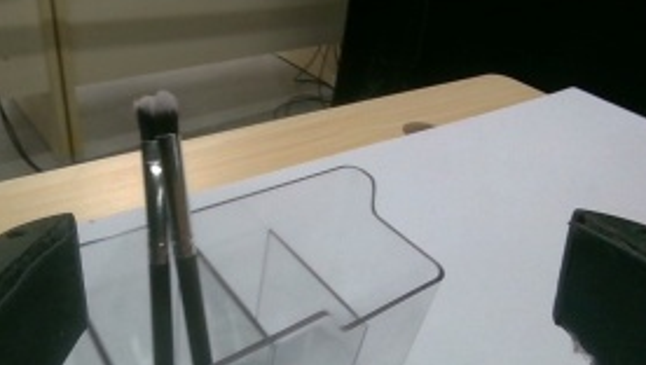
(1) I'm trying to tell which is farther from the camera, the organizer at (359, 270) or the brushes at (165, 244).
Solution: The organizer is the farther one.
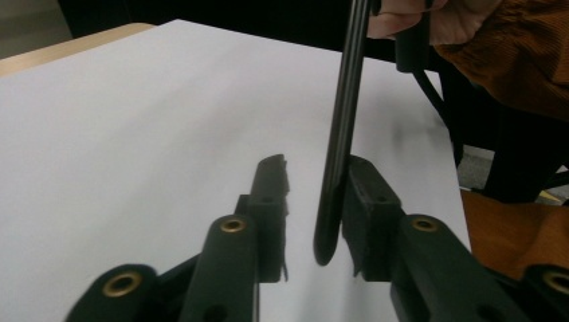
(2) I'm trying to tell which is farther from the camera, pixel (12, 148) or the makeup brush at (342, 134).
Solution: Pixel (12, 148) is the farther one.
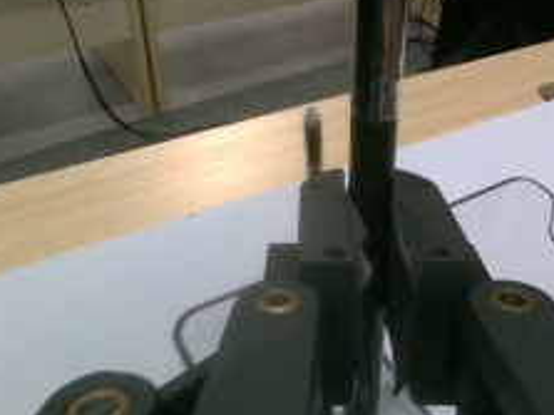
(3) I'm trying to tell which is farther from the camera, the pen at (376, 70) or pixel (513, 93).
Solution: Pixel (513, 93) is the farther one.
